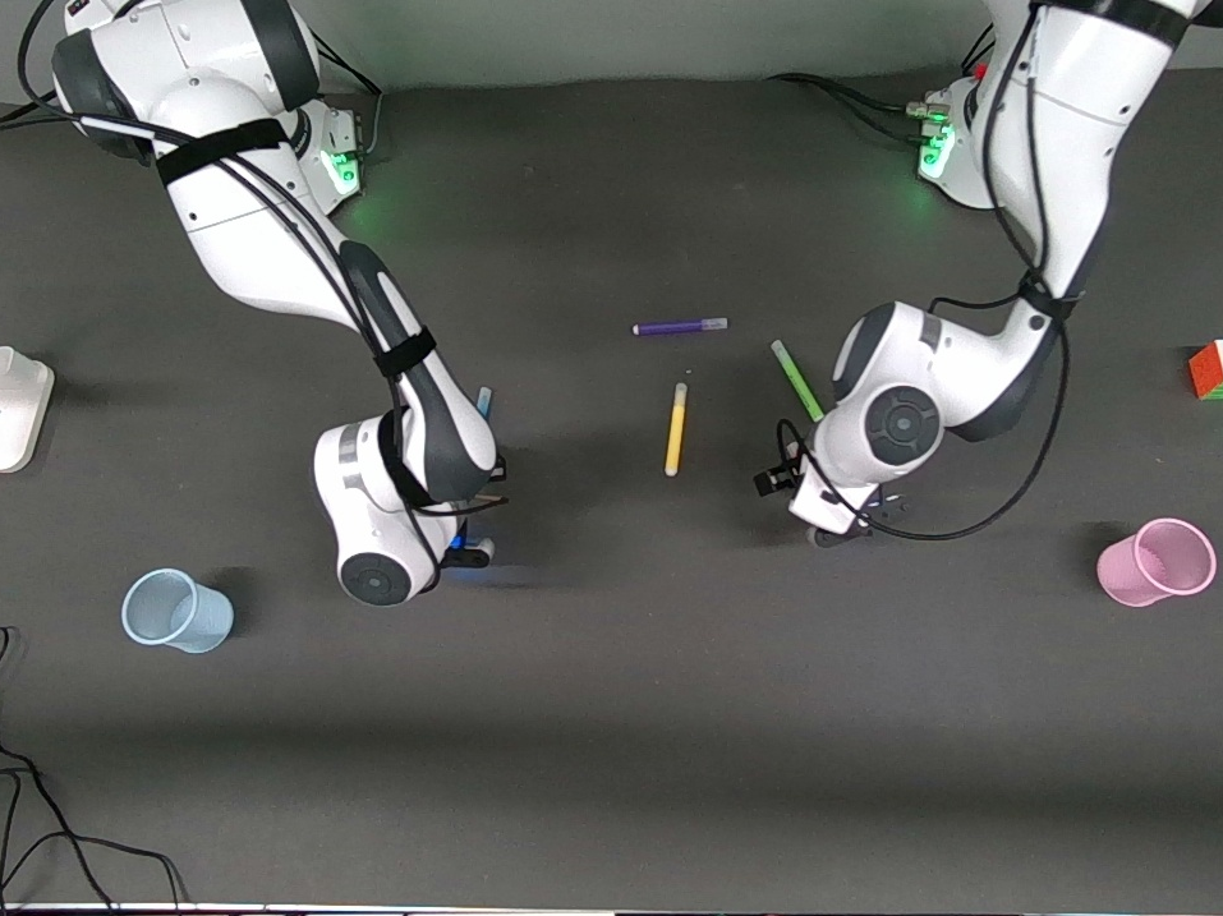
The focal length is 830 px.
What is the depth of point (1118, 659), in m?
0.995
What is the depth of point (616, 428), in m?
1.132
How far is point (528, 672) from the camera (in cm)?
102.4
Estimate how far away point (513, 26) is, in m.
1.253
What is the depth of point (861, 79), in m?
1.319
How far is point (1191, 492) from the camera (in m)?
1.060
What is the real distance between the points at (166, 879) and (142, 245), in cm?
88.8
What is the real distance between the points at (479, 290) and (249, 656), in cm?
58.3
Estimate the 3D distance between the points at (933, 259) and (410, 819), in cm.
101.5
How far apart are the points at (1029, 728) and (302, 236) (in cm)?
93.7
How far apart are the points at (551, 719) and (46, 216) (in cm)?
110.6
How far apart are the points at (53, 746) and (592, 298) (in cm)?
89.3
